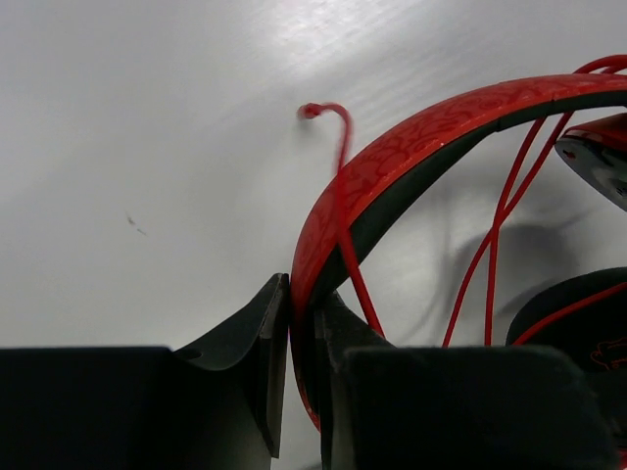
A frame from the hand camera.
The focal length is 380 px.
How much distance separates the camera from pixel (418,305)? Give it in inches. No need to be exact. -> around 9 in
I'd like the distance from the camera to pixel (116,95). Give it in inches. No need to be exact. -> around 8 in
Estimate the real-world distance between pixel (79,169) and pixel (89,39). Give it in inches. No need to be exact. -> around 3 in
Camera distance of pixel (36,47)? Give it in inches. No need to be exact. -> around 8 in
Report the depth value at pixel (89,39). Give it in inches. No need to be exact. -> around 8 in
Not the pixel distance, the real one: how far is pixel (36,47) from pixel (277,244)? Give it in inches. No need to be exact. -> around 6 in
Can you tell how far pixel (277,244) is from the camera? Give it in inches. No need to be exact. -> around 8 in
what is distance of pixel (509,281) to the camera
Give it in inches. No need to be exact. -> around 9 in
